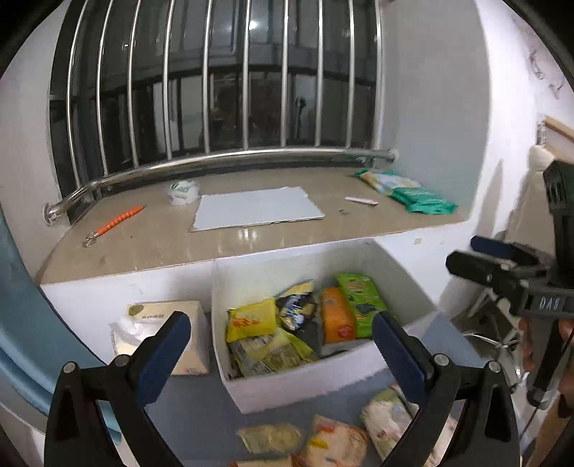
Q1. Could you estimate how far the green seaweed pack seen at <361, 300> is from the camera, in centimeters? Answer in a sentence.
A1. In camera coordinates, the green seaweed pack seen at <361, 300> has a depth of 34.6 cm.

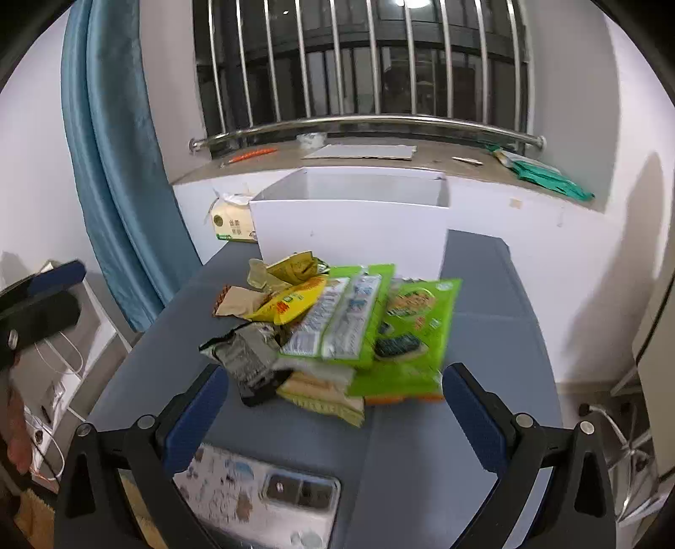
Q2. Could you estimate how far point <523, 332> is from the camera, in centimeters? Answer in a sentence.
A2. In camera coordinates, point <523, 332> has a depth of 27.6 cm.

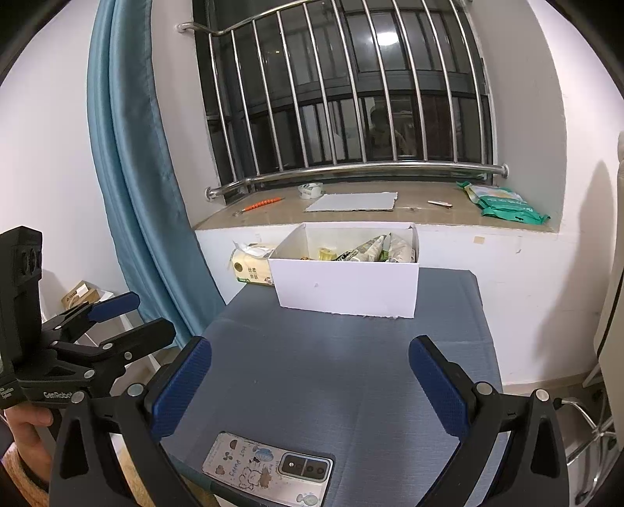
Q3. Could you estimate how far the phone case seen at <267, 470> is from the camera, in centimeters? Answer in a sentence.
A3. In camera coordinates, the phone case seen at <267, 470> has a depth of 21.2 cm.

